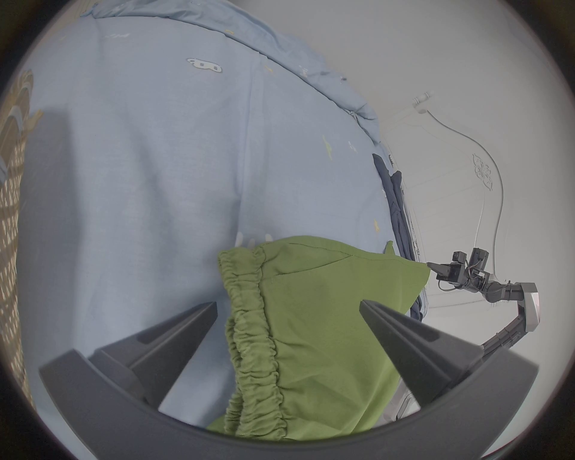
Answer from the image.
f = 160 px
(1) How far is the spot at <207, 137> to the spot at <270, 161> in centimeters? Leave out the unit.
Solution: 7
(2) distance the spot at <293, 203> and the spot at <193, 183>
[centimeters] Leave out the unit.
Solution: 10
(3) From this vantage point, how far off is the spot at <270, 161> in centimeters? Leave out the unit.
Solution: 17
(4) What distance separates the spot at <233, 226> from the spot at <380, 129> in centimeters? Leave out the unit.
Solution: 142
